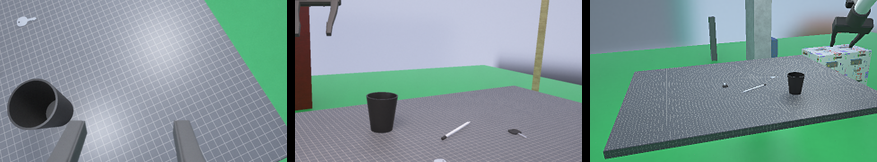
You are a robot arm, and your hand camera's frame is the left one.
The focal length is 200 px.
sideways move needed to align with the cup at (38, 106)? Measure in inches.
Left 6.7 in
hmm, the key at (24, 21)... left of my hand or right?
Left
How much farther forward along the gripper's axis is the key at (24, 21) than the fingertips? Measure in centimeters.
32.8 cm
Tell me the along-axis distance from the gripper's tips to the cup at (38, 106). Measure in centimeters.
17.5 cm
